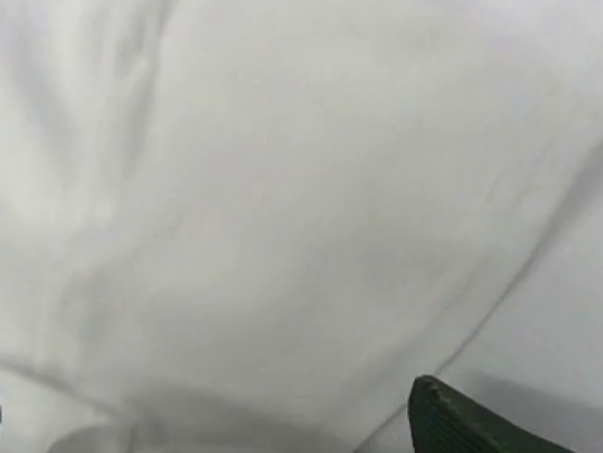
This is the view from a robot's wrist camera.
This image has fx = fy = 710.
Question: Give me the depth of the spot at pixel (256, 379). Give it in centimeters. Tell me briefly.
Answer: I'd say 18.4 centimeters.

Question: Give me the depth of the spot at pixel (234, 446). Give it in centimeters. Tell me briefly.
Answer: I'd say 18.4 centimeters.

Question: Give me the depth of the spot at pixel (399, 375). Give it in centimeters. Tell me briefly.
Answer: I'd say 17.1 centimeters.

